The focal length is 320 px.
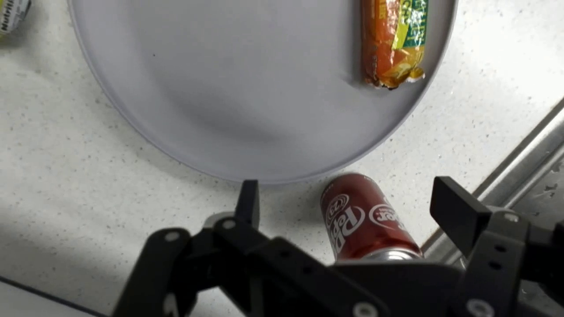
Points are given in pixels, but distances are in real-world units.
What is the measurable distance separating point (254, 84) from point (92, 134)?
0.461 ft

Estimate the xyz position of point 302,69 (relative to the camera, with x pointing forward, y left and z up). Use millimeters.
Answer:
(250, -14, 67)

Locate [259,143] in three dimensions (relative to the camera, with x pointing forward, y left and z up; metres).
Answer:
(0.272, 0.021, 0.009)

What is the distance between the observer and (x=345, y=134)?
0.27 metres

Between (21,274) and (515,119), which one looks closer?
(515,119)

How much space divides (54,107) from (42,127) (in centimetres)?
2.2

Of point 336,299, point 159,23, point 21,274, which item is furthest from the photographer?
point 21,274

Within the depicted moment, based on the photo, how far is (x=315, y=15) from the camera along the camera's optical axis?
23.6cm

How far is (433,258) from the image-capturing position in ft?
1.07

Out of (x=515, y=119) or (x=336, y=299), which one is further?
(x=515, y=119)

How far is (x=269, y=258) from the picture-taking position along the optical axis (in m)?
0.09

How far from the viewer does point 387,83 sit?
0.777 ft

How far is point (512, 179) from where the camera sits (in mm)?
303

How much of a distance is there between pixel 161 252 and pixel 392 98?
217 mm

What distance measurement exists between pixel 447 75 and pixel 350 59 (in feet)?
0.27

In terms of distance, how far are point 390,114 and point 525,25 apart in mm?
122

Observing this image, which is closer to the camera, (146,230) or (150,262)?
(150,262)

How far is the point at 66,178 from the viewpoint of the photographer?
27.8 centimetres

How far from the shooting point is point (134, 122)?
248 millimetres

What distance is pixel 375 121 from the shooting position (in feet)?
0.87

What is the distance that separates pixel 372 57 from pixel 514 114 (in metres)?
0.15

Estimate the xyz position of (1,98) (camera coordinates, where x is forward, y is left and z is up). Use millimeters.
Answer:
(250, 220, 44)

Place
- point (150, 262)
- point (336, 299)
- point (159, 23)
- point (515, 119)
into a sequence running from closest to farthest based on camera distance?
point (336, 299) → point (150, 262) → point (159, 23) → point (515, 119)
